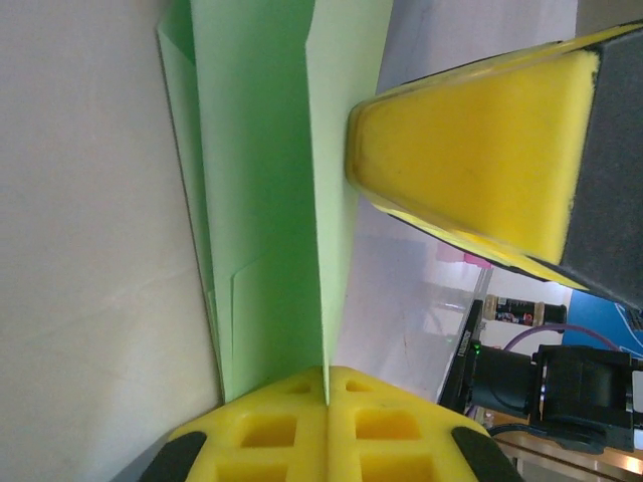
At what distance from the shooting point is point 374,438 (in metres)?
0.073

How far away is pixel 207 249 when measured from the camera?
0.218ft

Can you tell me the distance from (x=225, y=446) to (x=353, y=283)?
7.4 cm

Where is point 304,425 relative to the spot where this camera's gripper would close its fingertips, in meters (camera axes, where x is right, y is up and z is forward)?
(-0.004, 0.004, -0.027)

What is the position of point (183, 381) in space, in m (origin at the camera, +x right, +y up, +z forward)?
(-0.024, -0.024, 0.067)

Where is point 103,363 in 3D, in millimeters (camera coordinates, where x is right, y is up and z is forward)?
(-30, -17, 53)

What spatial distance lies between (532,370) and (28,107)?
43.8 cm

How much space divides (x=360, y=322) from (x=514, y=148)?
0.088 meters

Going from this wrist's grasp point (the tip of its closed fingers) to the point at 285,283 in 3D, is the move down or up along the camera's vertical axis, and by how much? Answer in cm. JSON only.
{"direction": "up", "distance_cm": 2.6}

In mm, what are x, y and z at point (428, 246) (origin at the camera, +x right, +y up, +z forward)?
(58, -3, 216)

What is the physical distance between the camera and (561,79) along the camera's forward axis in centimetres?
6.1

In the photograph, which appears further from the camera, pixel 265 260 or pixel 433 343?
pixel 433 343

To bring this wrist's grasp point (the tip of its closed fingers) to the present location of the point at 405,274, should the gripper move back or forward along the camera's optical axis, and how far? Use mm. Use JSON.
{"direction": "forward", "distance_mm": 89}

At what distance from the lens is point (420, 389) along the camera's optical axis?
25.5cm

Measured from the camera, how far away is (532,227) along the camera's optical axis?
2.57 inches

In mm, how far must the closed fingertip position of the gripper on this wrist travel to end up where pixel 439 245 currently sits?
169

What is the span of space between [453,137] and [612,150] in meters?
0.027

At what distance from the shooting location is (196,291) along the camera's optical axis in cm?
6.7

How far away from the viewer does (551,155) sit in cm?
6.3

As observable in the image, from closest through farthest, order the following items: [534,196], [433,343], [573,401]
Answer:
[534,196] → [433,343] → [573,401]

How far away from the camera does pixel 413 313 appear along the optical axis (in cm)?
20.6

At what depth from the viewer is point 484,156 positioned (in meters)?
0.066

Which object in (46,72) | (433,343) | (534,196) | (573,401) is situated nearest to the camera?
(46,72)

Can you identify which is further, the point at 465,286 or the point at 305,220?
the point at 465,286

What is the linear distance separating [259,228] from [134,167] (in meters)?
0.024

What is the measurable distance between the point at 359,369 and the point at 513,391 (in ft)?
1.001

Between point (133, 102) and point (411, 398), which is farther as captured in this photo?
point (411, 398)
